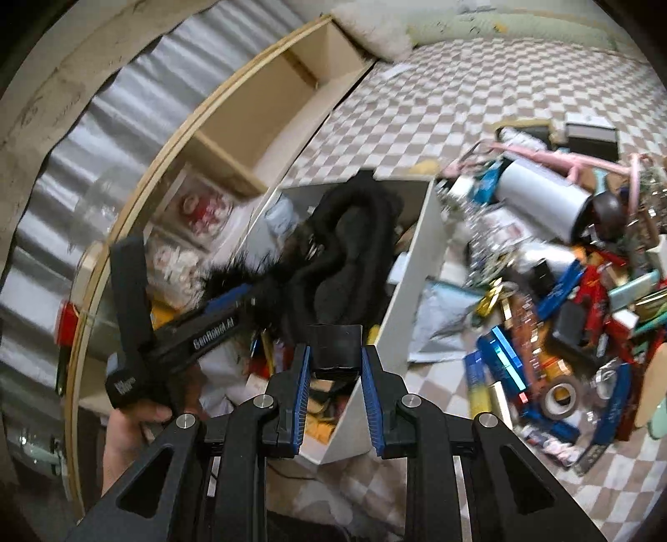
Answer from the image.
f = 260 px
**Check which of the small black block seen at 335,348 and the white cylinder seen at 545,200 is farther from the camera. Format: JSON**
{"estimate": "white cylinder"}

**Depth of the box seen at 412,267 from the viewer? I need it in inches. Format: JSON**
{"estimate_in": 9.0}

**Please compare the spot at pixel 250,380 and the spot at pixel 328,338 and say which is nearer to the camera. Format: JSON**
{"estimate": "spot at pixel 328,338"}

